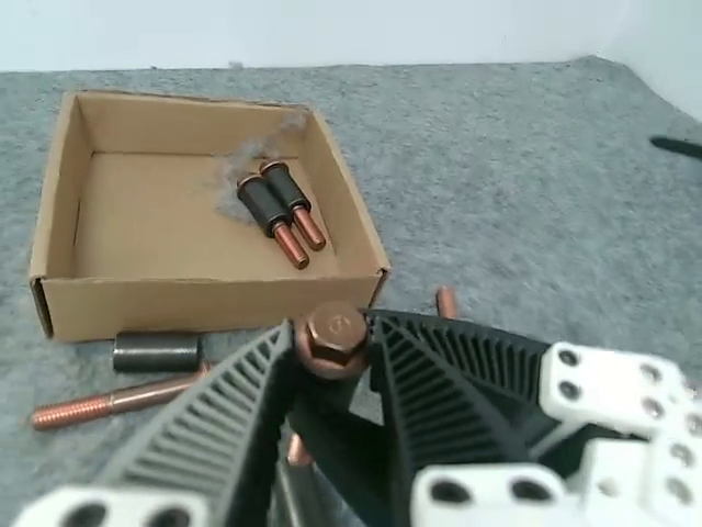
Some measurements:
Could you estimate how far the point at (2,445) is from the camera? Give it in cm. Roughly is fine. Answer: 20 cm
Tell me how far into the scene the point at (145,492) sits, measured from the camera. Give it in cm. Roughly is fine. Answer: 7 cm
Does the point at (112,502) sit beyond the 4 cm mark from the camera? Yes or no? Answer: yes
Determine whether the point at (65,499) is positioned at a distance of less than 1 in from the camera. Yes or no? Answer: no
